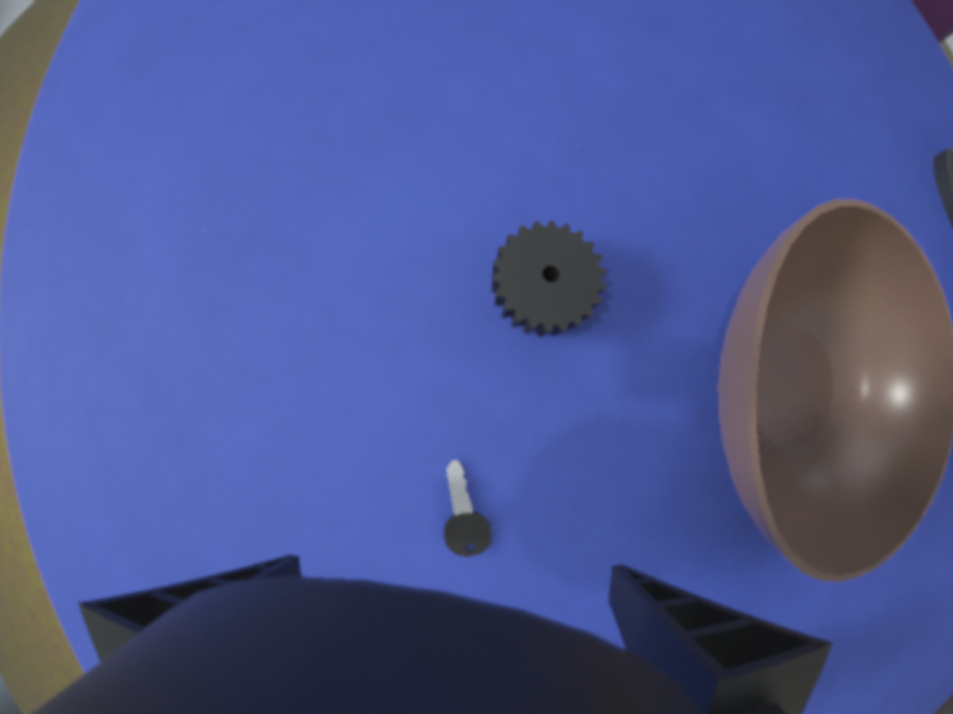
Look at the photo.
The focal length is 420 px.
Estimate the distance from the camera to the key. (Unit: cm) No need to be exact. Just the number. 17
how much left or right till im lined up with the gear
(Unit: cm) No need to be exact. right 3
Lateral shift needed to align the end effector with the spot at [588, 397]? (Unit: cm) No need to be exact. right 5
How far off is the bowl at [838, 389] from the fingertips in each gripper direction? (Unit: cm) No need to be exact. right 20, up 4 and forward 8
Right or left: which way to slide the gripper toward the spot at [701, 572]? right
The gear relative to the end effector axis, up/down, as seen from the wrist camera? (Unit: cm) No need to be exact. up 8
